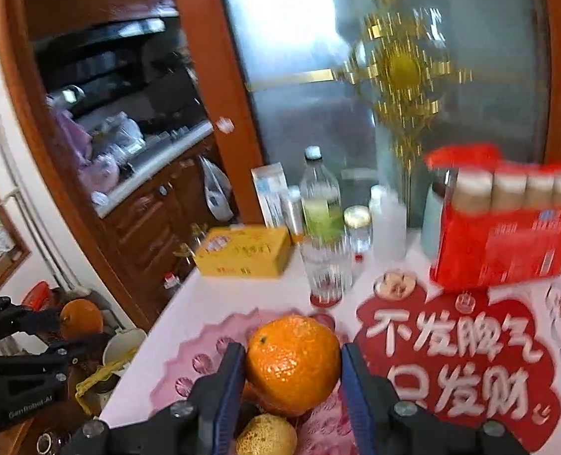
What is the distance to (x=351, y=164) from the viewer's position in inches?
24.13

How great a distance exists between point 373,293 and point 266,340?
1.369 ft

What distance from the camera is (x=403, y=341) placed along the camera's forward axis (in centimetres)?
39.2

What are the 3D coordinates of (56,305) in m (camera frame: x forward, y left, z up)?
(0.981, 0.935, -0.282)

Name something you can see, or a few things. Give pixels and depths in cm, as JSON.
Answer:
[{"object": "pear", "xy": [267, 444], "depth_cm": 25.5}, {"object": "tray", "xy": [192, 352], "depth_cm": 39.0}]

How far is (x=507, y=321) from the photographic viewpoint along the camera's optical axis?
0.36 m

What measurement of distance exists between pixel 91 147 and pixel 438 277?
5.218 ft

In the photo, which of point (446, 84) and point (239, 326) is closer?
point (239, 326)

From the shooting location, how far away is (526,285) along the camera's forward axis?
408mm

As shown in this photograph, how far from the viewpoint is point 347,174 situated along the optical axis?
1.985 ft

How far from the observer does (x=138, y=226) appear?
1.36 metres

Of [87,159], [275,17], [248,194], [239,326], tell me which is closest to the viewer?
[239,326]

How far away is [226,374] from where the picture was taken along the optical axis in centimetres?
9.2

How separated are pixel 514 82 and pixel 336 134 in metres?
0.38

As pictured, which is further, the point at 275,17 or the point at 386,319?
the point at 275,17

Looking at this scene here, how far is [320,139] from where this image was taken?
1.983 ft

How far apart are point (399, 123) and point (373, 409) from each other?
1.821 ft

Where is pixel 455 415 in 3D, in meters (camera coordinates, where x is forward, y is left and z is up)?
(0.278, -0.219, -0.226)
